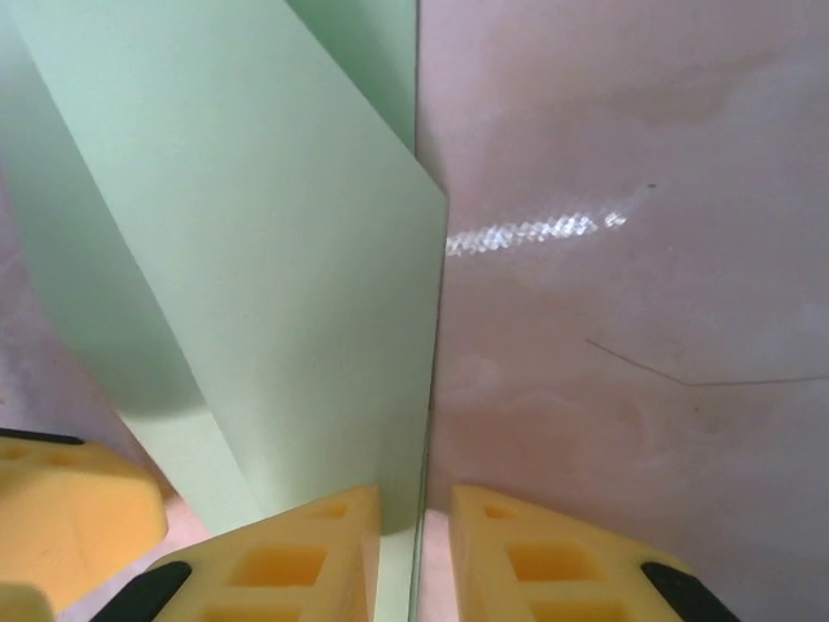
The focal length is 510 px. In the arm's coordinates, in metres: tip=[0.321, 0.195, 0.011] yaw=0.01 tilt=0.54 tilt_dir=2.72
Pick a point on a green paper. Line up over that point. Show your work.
Green paper: at (277, 219)
Going straight down, the gripper lands at: (418, 509)
Error right in the image ≈ -0.024 m
Error up in the image ≈ 0.052 m
Image right, in the arm's axes = (cos(yaw), sin(yaw)) = (cos(0.01), sin(0.01)) = (1.000, 0.010)
Image up, in the arm's axes = (-sin(yaw), cos(yaw)) = (-0.010, 1.000)
Move = error right × image right + error up × image up = -0.024 × (1.000, 0.010) + 0.052 × (-0.010, 1.000) = (-0.025, 0.052) m
Target = tip + move = (0.321, 0.195) + (-0.025, 0.052) = (0.296, 0.247) m
Distance to move = √((-0.025)² + 0.052²) = 0.058 m
Lined up to begin with (within 0.02 m)? 0.058 ≥ 0.02, so no
